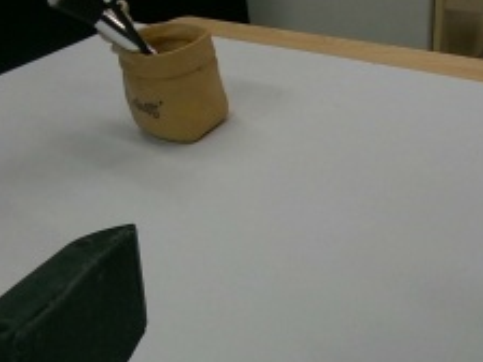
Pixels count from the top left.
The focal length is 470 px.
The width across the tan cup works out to 7.8 centimeters.
